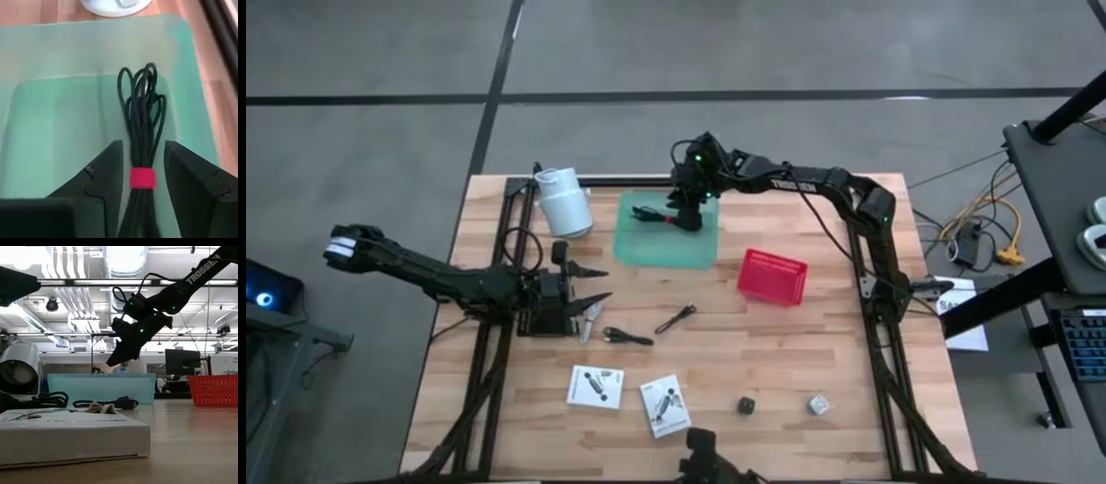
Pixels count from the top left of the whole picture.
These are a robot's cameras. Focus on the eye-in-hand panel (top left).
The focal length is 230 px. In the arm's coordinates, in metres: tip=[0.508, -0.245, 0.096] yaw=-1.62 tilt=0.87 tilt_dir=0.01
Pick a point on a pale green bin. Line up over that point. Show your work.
Pale green bin: pixel (71, 107)
Going straight down, the gripper lands at: (147, 175)
Error right in the image ≈ -0.073 m
Error up in the image ≈ 0.079 m
Image right, in the arm's axes = (cos(yaw), sin(yaw)) = (cos(-1.62), sin(-1.62)) = (-0.049, -0.999)
Image up, in the arm's axes = (-sin(yaw), cos(yaw)) = (0.999, -0.049)
Move = error right × image right + error up × image up = -0.073 × (-0.049, -0.999) + 0.079 × (0.999, -0.049) = (0.082, 0.069) m
New position = tip + move = (0.508, -0.245) + (0.082, 0.069) = (0.590, -0.176) m
Length of the move = √(0.082² + 0.069²) = 0.107 m
Lined up before the move (within 0.02 m)? 0.107 ≥ 0.02, so no
